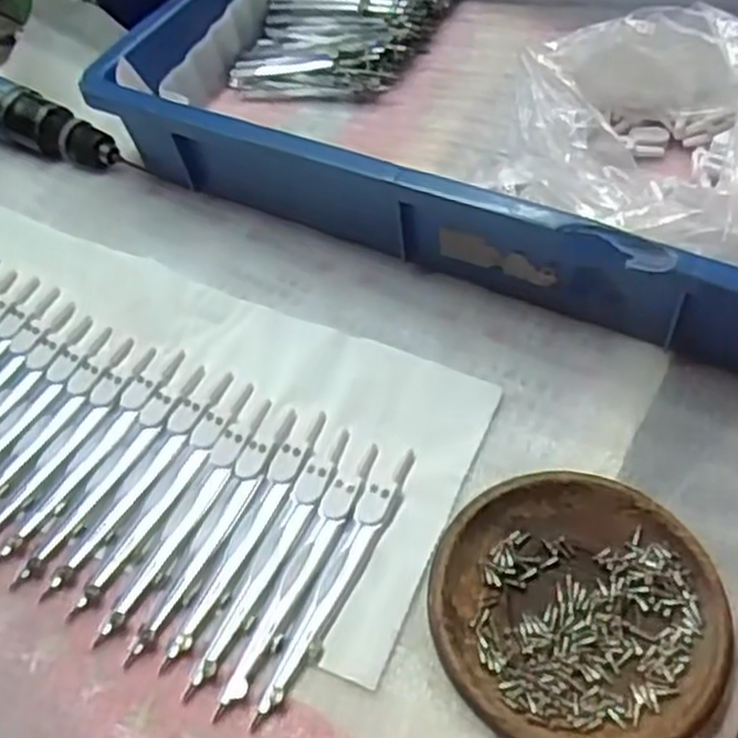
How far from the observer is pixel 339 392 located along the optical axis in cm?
41.3

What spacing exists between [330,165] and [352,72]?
170mm

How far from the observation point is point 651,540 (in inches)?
13.64

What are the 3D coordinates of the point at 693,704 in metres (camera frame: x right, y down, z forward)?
(0.120, 0.123, 0.309)

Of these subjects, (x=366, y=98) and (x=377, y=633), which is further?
(x=366, y=98)

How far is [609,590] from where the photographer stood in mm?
342

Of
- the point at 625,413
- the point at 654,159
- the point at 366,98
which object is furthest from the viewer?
the point at 366,98

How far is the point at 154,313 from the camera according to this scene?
1.492 feet

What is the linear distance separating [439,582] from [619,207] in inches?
7.65

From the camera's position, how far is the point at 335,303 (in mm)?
454

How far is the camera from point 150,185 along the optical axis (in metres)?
0.520

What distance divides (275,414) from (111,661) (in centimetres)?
12.8

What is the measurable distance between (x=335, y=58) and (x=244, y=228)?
0.152 metres

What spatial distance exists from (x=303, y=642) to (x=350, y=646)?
20mm

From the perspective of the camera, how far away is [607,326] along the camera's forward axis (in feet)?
1.366

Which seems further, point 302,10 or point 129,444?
point 302,10

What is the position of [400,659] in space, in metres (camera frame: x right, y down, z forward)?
(0.013, 0.117, 0.343)

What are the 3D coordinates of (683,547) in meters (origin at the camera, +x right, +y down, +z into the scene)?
(0.131, 0.073, 0.341)

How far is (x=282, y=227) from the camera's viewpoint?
0.490 metres

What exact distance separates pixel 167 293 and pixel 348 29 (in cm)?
24.2

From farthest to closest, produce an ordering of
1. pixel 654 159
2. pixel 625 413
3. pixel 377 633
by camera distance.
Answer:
pixel 654 159
pixel 625 413
pixel 377 633

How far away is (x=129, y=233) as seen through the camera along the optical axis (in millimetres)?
490

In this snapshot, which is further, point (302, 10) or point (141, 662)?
point (302, 10)
